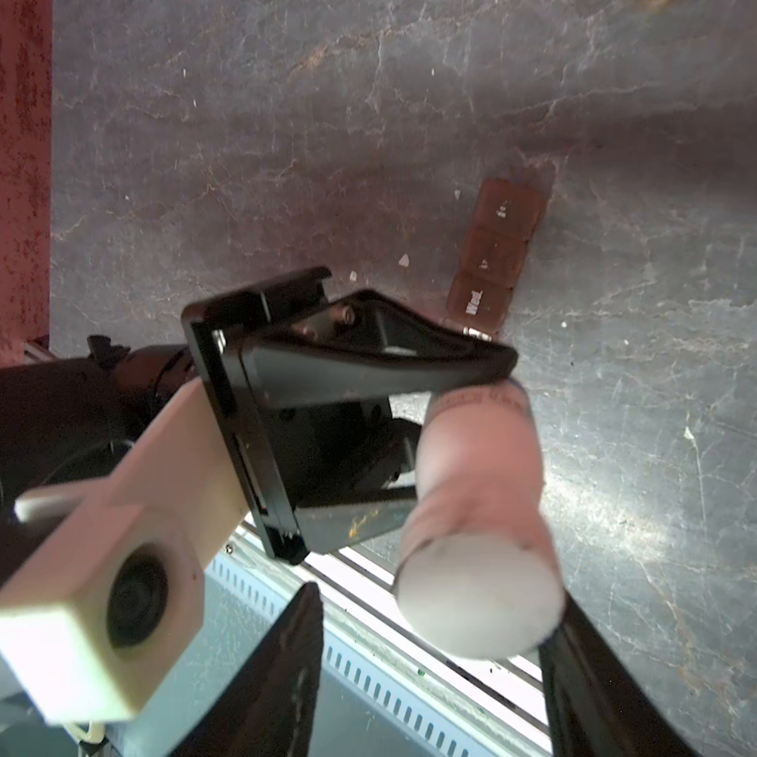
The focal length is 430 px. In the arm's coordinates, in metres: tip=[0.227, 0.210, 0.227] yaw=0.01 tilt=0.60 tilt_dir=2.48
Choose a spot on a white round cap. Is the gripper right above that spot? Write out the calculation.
White round cap: pixel (478, 590)
Where the gripper would land: (572, 414)
Gap right in the image ~ 0.017 m (measured in the arm's xy plane; from this camera angle, the point appears left of the landing spot)
Gap up in the image ~ 0.016 m (measured in the arm's xy plane; from this camera angle, the point appears below the landing spot)
Image right, in the arm's axes = (cos(yaw), sin(yaw)) = (cos(0.01), sin(0.01)) = (1.000, 0.010)
Image up, in the arm's axes = (-sin(yaw), cos(yaw)) = (-0.010, 1.000)
Move = gap right * image right + gap up * image up = 0.017 * (1.000, 0.010) + 0.016 * (-0.010, 1.000) = (0.017, 0.016) m
New position = tip + move = (0.227, 0.210) + (0.017, 0.016) = (0.244, 0.226) m
Distance to move = sqrt(0.017**2 + 0.016**2) = 0.023 m
Lined up (within 0.02 m)? 0.023 >= 0.02, so no
